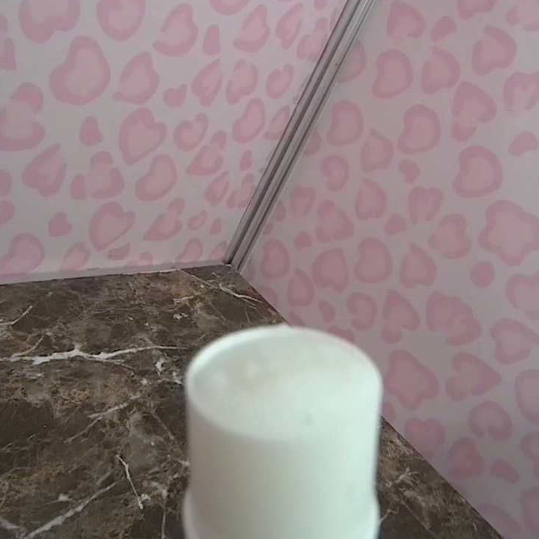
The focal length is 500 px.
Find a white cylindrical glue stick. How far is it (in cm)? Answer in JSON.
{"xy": [281, 388], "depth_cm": 5.7}
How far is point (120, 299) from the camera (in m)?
0.670
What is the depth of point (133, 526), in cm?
42.2
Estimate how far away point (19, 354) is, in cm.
51.4
